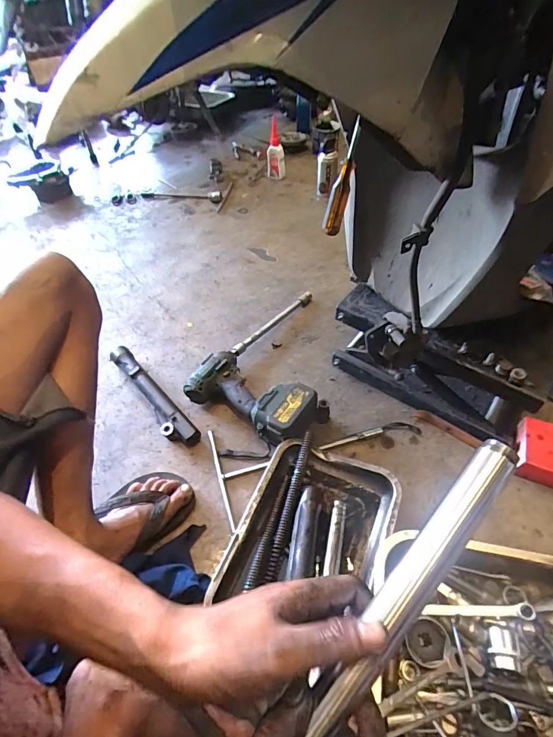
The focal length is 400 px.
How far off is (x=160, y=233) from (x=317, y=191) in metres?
0.51

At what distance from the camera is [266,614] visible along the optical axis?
0.778ft

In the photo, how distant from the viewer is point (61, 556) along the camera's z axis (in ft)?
0.92

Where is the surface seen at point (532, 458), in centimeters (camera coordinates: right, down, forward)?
(43.2, 15.2, 67.6)

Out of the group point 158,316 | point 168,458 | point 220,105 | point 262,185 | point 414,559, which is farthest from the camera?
point 220,105

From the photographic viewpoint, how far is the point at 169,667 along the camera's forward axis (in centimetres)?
22.6

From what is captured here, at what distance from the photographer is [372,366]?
2.744 ft

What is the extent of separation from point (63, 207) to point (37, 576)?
150.7 cm

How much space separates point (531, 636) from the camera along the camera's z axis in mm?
547

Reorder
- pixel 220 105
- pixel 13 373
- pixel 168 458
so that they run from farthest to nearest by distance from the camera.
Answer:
pixel 220 105
pixel 168 458
pixel 13 373

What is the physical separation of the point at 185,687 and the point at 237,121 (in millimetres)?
1924

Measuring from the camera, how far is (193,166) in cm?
147.7

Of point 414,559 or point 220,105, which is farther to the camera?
point 220,105

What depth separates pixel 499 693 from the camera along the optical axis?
1.589 feet

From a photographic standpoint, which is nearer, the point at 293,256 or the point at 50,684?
the point at 50,684

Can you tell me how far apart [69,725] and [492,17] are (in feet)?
2.67

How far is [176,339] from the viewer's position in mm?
965

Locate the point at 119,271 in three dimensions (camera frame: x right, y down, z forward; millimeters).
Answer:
(-451, -278, 1150)

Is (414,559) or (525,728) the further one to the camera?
(525,728)

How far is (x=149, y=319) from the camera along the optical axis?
101.0 cm

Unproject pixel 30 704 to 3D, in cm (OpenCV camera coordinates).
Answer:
(-28.8, 39.4, 47.0)

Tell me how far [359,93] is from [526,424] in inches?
23.36

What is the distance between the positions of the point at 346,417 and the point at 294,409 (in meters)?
0.14
